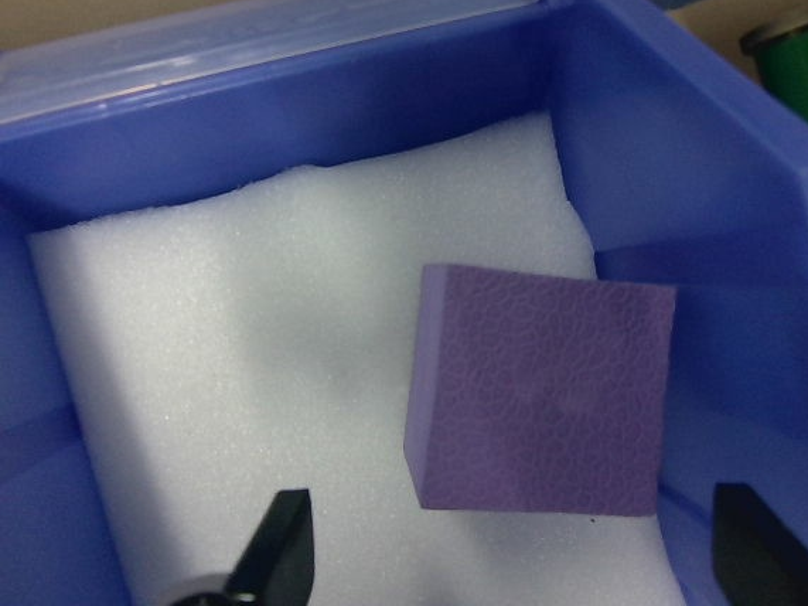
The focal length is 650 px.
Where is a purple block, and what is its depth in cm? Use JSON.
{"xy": [539, 382], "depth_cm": 16.2}
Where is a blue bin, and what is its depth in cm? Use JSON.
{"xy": [702, 189], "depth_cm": 15.3}
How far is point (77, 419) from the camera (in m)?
0.202
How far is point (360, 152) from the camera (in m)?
0.220
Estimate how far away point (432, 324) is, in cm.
17.2
